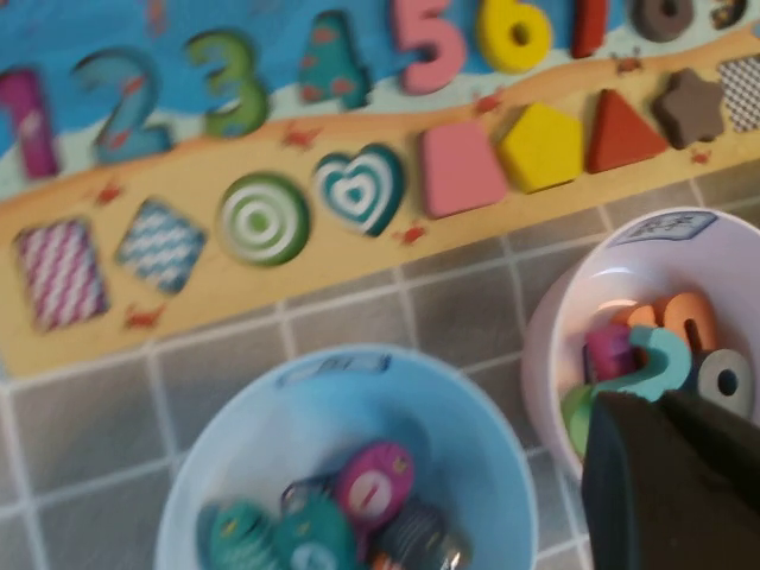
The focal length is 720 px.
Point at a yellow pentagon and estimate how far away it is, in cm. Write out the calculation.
Location: (543, 145)
Opposite edges: (515, 184), (574, 117)
Size in pixels = sqrt((574 - 515)**2 + (184 - 117)**2) = 89 px
Actual size ~ 3.6 cm
Depth = focal length * actual size / size in pixels = 720 * 3.6 / 89 = 29.1 cm
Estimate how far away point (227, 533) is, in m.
0.254
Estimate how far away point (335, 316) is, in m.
0.274
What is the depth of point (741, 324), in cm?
30.1
